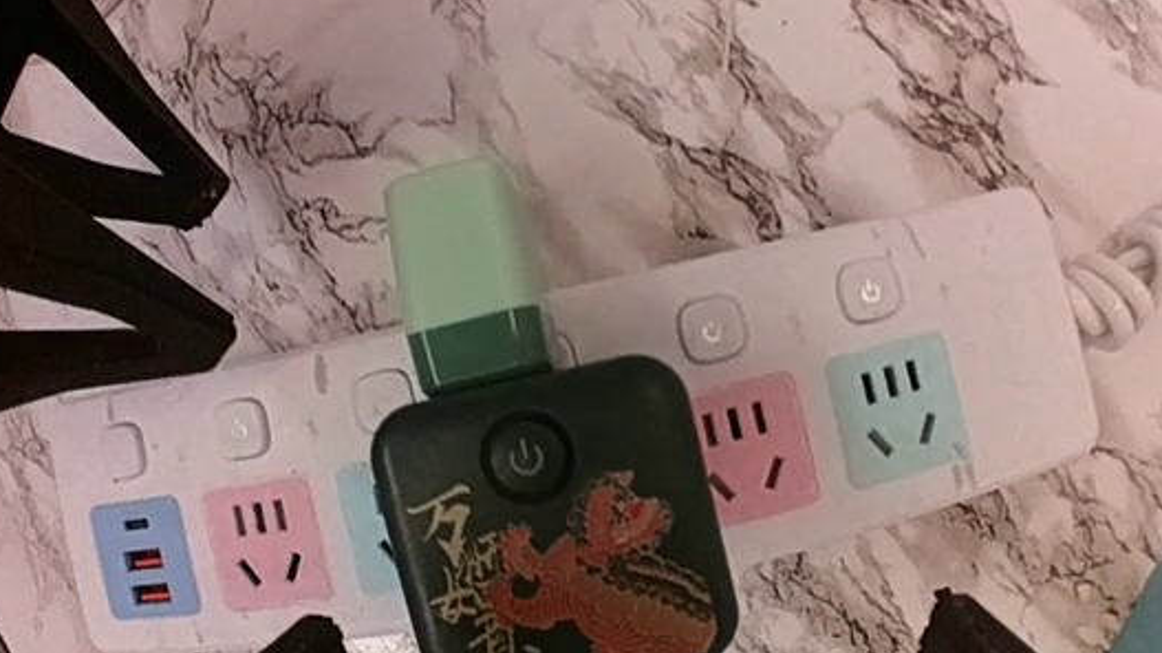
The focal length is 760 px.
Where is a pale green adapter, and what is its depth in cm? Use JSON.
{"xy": [457, 226], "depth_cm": 14.6}
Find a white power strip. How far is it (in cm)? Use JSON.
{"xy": [885, 371], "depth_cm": 18.4}
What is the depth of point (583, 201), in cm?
22.4
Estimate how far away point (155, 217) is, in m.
0.164
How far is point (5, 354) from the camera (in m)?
0.110
